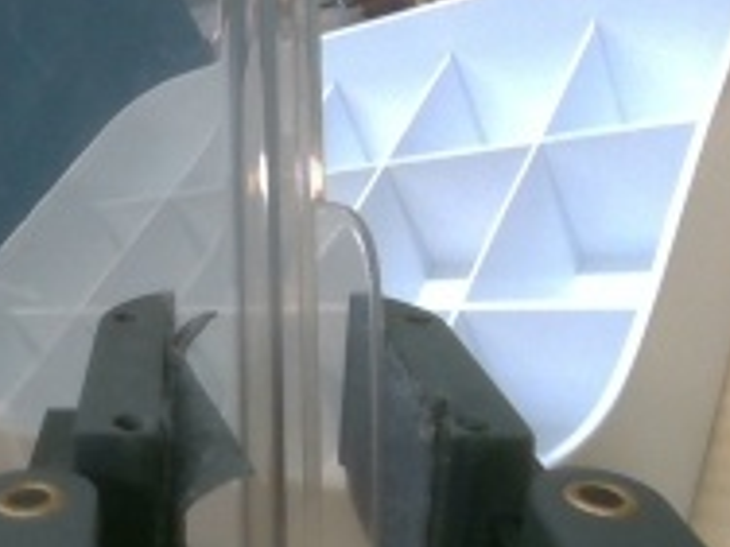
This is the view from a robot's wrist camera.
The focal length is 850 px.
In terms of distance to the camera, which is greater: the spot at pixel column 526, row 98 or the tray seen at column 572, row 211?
The spot at pixel column 526, row 98.

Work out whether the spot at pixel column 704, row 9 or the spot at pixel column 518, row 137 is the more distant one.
The spot at pixel column 518, row 137.

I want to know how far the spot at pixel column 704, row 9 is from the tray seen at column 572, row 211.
Roughly 8.6 centimeters.

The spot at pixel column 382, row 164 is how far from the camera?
Roughly 35.1 centimeters.

